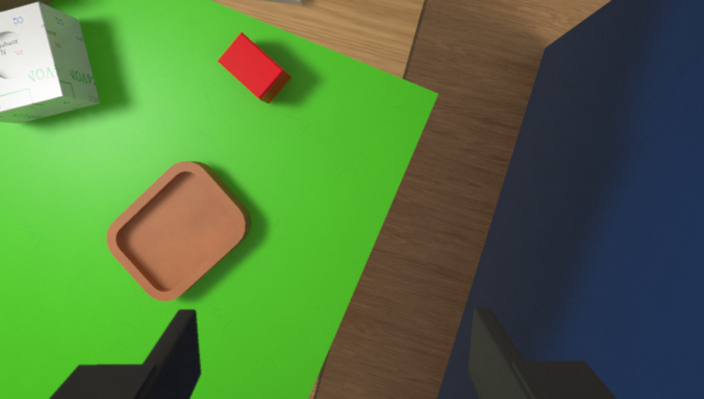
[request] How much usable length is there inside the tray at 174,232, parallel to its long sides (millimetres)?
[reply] 77 mm
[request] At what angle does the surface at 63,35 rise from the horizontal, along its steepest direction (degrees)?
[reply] 90 degrees
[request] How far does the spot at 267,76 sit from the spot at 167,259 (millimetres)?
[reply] 149 mm
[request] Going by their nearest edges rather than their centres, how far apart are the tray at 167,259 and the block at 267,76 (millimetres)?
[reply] 62 mm
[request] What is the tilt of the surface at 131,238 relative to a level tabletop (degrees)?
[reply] 0 degrees
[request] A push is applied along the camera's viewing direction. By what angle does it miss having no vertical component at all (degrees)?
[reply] 83 degrees
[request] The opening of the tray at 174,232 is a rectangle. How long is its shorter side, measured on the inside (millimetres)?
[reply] 56 mm
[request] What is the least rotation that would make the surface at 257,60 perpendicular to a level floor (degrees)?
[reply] 90 degrees
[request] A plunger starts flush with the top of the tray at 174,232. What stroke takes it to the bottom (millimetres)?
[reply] 8 mm
